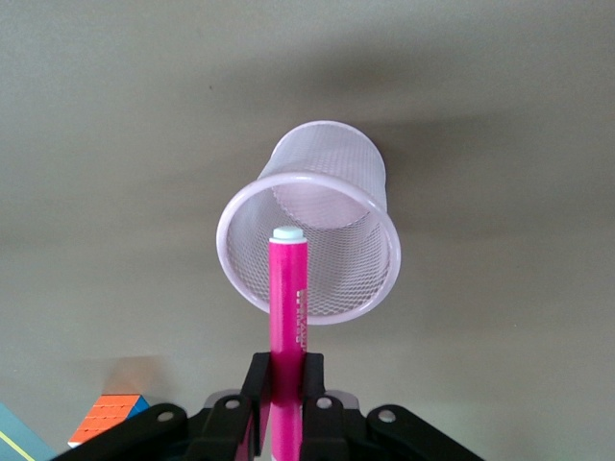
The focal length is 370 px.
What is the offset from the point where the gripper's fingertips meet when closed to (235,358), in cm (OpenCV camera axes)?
(-6.7, 6.6, 22.0)

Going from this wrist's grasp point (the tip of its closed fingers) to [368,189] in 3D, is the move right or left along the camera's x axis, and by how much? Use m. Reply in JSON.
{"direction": "right", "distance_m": 0.037}

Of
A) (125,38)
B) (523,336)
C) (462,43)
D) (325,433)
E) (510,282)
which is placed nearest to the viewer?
(325,433)

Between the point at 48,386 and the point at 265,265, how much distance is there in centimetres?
44.3

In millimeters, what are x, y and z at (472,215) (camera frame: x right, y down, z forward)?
(112, -13, 258)

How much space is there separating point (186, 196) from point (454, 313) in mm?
235

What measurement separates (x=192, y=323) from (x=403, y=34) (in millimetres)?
303

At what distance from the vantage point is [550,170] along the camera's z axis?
23.3cm

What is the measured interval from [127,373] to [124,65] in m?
0.345

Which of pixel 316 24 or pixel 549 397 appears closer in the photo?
pixel 316 24

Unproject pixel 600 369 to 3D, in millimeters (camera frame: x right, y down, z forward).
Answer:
(250, 116, 319)

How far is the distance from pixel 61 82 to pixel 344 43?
0.623ft

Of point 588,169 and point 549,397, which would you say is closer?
point 588,169

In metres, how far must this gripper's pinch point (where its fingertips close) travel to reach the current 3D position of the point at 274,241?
0.065

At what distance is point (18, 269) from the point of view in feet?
1.172

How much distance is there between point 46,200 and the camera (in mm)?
305

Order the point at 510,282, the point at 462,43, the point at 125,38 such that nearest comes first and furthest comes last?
the point at 462,43 < the point at 125,38 < the point at 510,282

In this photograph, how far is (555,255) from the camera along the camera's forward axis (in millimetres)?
266

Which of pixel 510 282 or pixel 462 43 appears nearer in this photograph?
pixel 462 43

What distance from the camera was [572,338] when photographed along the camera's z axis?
12.00 inches

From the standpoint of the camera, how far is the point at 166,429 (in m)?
0.104

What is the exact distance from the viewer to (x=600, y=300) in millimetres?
281

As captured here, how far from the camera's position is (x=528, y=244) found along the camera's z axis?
26.4 cm

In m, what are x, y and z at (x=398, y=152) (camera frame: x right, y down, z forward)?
(0.057, -0.054, 0.241)

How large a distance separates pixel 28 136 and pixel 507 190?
1.130 feet

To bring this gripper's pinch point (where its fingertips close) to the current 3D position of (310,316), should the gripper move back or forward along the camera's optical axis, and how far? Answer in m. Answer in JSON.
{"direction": "forward", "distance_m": 0.039}

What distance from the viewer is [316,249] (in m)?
0.252
